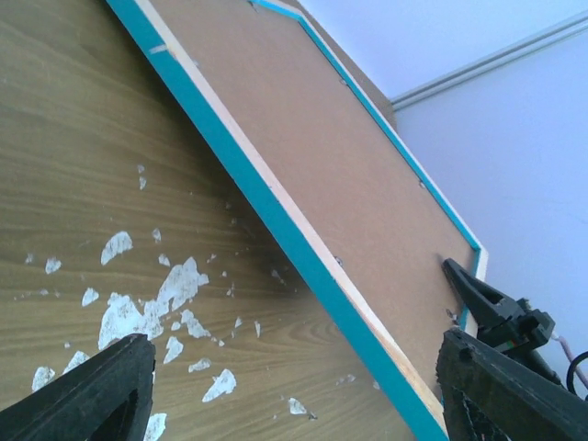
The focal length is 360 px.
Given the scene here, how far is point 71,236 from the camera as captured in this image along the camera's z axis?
0.210m

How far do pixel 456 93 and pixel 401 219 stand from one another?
633 millimetres

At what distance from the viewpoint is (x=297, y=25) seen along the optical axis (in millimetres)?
497

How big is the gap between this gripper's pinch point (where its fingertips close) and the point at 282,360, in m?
0.254

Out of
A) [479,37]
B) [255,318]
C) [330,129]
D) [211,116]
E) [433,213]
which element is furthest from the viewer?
[479,37]

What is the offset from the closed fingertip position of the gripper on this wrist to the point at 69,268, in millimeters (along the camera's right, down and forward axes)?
(-129, -9, 110)

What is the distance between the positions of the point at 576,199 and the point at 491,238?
0.163 meters

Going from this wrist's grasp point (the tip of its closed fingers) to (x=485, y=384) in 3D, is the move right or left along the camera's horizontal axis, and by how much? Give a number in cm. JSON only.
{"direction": "right", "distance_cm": 4.1}

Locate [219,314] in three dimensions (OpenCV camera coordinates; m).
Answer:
(-0.058, 0.072, 0.286)

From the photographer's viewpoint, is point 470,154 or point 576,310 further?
point 470,154

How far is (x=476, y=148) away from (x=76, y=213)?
819 millimetres

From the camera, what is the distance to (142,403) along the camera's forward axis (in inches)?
3.36

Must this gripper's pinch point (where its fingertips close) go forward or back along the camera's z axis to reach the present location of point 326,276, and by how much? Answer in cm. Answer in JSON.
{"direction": "forward", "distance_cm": 12.5}

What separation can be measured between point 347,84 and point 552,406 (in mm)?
495

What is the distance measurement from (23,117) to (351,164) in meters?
0.263

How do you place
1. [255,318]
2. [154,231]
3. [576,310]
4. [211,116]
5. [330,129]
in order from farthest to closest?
1. [576,310]
2. [330,129]
3. [255,318]
4. [154,231]
5. [211,116]

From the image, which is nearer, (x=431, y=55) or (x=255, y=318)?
(x=255, y=318)

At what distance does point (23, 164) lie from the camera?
0.199 meters

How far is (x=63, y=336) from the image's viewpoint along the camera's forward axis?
0.639 feet

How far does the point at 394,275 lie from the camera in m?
0.295

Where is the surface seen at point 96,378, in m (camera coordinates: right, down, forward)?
(-0.035, 0.028, 0.064)

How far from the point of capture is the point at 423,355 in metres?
0.258

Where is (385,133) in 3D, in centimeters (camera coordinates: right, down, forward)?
(12.9, -12.6, 50.0)

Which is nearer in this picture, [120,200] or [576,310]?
[120,200]

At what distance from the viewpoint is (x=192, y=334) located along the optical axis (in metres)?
0.261

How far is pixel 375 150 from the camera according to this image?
434mm

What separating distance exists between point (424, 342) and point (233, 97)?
0.234 meters
